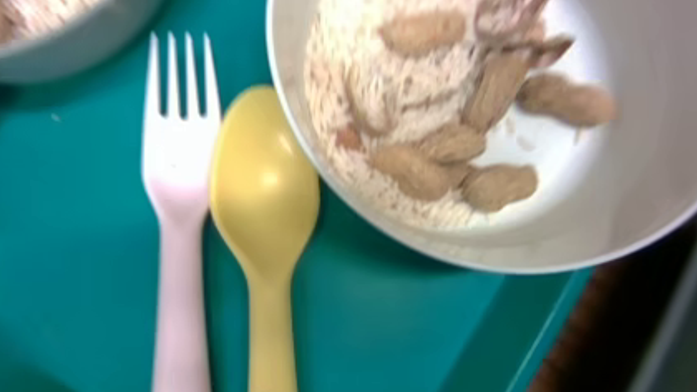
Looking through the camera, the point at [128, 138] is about 166 millimetres away.
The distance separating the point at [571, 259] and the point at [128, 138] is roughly 131 millimetres.
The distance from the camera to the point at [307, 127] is 152 millimetres.
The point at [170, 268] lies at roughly 155 millimetres from the camera.
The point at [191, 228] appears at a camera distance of 157 millimetres.
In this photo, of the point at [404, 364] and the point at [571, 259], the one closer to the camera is the point at [571, 259].
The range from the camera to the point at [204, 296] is 162 millimetres.
